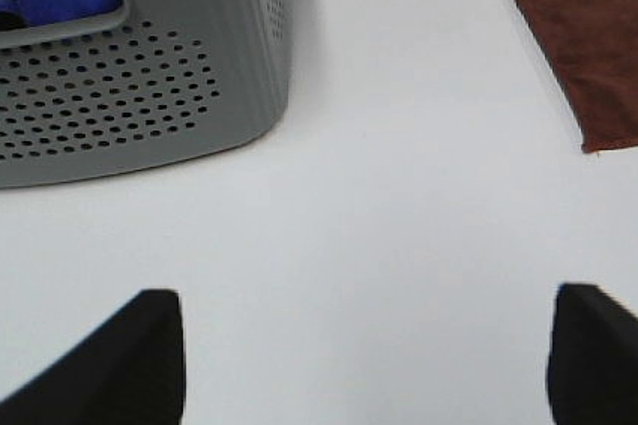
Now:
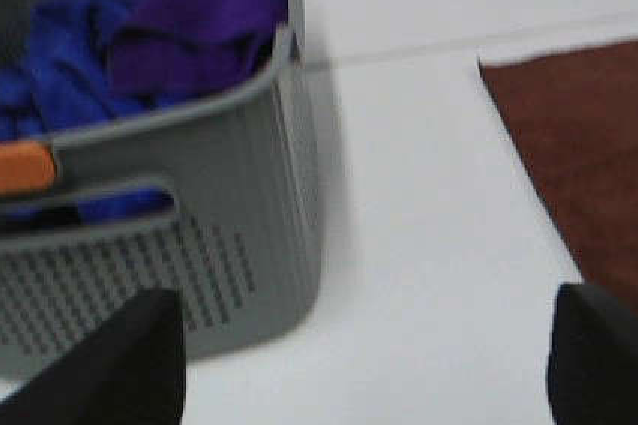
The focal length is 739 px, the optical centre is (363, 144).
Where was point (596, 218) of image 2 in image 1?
[576, 27]
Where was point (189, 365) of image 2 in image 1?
[154, 174]
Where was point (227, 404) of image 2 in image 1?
[198, 215]
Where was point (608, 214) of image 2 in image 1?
[589, 22]
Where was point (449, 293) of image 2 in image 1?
[422, 105]
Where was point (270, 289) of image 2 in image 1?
[236, 99]
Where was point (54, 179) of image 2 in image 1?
out of view
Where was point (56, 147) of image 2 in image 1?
out of view
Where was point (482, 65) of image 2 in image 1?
out of view
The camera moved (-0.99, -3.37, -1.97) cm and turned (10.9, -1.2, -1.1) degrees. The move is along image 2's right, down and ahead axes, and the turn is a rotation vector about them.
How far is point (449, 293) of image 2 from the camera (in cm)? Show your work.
Match in image 1: (422, 105)
Lens distortion: small
With the camera's turn undone = (422, 105) rotated by (-10.9, 1.2, 1.1) degrees = (438, 248)
Disparity in y = 248 - 293 = -45 px
Pixels from centre = 248 - 144 = 104 px
Depth = (focal length * move down - pixels from centre * move ahead) / disparity = (739 * (-3.37) - 104 * (-1.97)) / (-45) = (-2490.43 - (-204.88)) / (-45) = -2285.55 / (-45) = 50.8 cm
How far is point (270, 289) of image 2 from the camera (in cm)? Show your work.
Match in image 1: (236, 99)
Lens distortion: small
With the camera's turn undone = (236, 99) rotated by (-10.9, 1.2, 1.1) degrees = (251, 238)
Disparity in y = 238 - 289 = -51 px
Pixels from centre = 238 - 144 = 94 px
Depth = (focal length * move down - pixels from centre * move ahead) / disparity = (739 * (-3.37) - 94 * (-1.97)) / (-51) = (-2490.43 - (-185.18)) / (-51) = -2305.25 / (-51) = 45.2 cm
